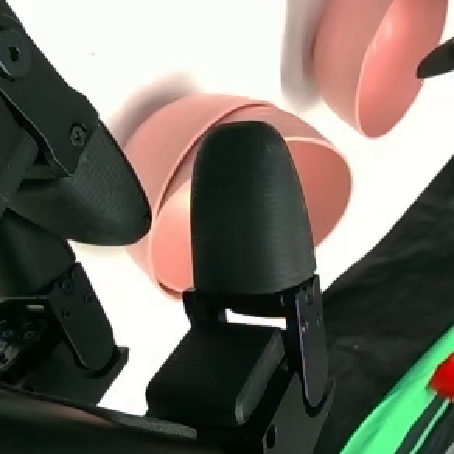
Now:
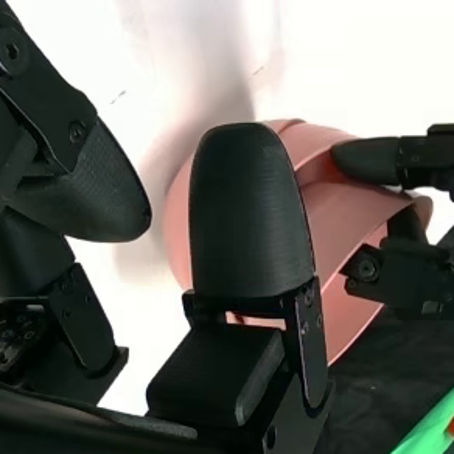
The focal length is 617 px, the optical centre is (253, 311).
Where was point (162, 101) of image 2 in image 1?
[135, 65]
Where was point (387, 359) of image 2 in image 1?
[369, 318]
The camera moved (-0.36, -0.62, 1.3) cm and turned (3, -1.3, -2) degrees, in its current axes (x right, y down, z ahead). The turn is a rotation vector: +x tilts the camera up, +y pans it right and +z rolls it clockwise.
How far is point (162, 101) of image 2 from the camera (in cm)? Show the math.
Match in image 1: (135, 65)
Lens distortion: small
Corrected for the turn = (135, 65) rotated by (-3, 1.3, 2) degrees = (159, 99)
Disparity in x = 159 - 162 = -3 px, too small to triangulate
Depth ≈ 30.7 cm
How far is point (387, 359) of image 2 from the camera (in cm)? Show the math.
Match in image 1: (369, 318)
Lens distortion: small
Corrected for the turn = (369, 318) rotated by (-3, 1.3, 2) degrees = (383, 355)
Disparity in x = 383 - 387 = -4 px, too small to triangulate
Depth ≈ 92.1 cm
